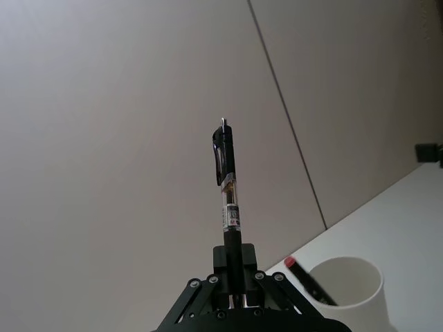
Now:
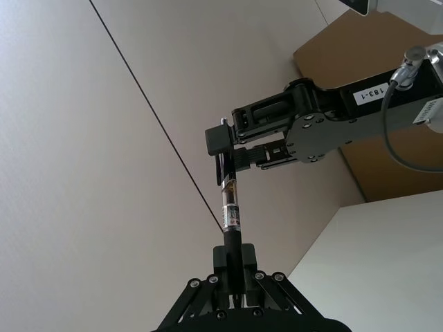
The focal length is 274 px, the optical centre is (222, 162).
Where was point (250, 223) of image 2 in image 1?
[330, 149]
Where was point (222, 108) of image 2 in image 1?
[326, 21]
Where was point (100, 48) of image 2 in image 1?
out of view
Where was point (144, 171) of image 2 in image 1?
[236, 77]
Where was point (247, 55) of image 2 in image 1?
out of view
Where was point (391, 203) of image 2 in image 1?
out of view
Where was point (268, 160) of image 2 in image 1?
moved
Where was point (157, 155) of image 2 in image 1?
[250, 63]
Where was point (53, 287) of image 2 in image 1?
[151, 164]
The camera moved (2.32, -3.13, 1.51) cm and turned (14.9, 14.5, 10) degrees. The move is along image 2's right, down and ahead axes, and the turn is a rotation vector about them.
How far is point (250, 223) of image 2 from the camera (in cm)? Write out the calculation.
In image 1: (330, 149)
Lens distortion: small
Corrected for the turn = (330, 149) rotated by (-14.9, -14.5, -10) degrees = (259, 208)
Shift in y = 208 - 223 = -15 px
Pixels from centre = 208 - 162 = 46 px
Depth = (focal length × move down - pixels from centre × move ahead) / shift = (274 × (-3.13) - 46 × 1.51) / (-15) = (-857.62 - 69.46) / (-15) = -927.08 / (-15) = 61.8 cm
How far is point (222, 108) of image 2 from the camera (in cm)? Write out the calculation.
In image 1: (326, 21)
Lens distortion: small
Corrected for the turn = (326, 21) rotated by (-14.9, -14.5, -10) degrees = (230, 99)
Shift in y = 99 - 108 = -9 px, too small to triangulate
Depth by eye ≈ 66.9 cm
